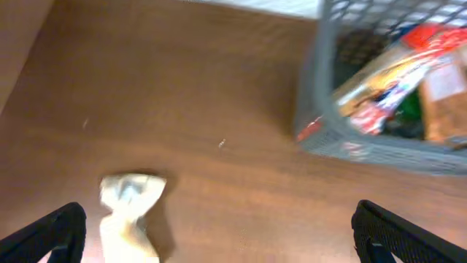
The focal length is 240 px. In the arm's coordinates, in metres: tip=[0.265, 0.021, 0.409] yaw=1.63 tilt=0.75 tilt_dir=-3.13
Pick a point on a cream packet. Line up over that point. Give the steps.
Cream packet: pixel (130, 214)
Where the gripper would land: (223, 205)
Offset right in the image ≈ -0.177 m
Offset up in the image ≈ -0.018 m
Image right, in the arm's axes = (cos(yaw), sin(yaw)) = (cos(1.63), sin(1.63)) = (-0.059, 0.998)
Image up, in the arm's axes = (-sin(yaw), cos(yaw)) = (-0.998, -0.059)
Move = offset right × image right + offset up × image up = -0.177 × (-0.059, 0.998) + (-0.018) × (-0.998, -0.059) = (0.028, -0.176) m
Target = tip + move = (0.265, 0.021) + (0.028, -0.176) = (0.293, -0.155) m
Distance to move = √(0.028² + (-0.176)²) = 0.178 m
Lined up already (within 0.02 m)? 0.178 ≥ 0.02, so no
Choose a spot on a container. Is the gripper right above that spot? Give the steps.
Container: pixel (379, 139)
Where the gripper would land: (223, 205)
Offset right in the image ≈ 0.168 m
Offset up in the image ≈ 0.074 m
Image right, in the arm's axes = (cos(yaw), sin(yaw)) = (cos(1.63), sin(1.63)) = (-0.059, 0.998)
Image up, in the arm's axes = (-sin(yaw), cos(yaw)) = (-0.998, -0.059)
Move = offset right × image right + offset up × image up = 0.168 × (-0.059, 0.998) + 0.074 × (-0.998, -0.059) = (-0.084, 0.163) m
Target = tip + move = (0.265, 0.021) + (-0.084, 0.163) = (0.181, 0.184) m
Distance to move = √((-0.084)² + 0.163²) = 0.183 m
Lined up (within 0.02 m)? 0.183 ≥ 0.02, so no
